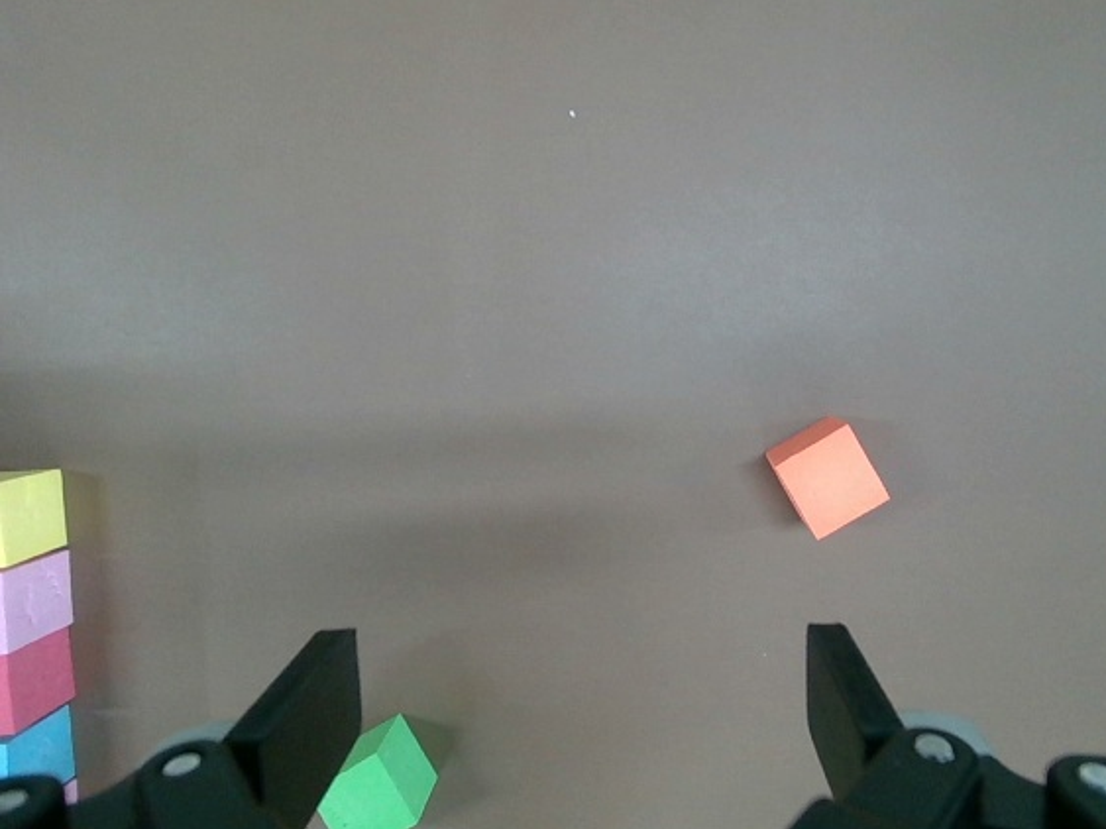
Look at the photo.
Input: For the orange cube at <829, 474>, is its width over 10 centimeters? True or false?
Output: False.
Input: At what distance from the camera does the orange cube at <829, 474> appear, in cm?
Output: 53.9 centimeters.
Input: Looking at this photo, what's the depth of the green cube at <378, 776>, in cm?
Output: 55.0 centimeters.
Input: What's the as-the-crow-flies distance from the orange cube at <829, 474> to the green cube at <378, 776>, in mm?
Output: 395 millimeters.
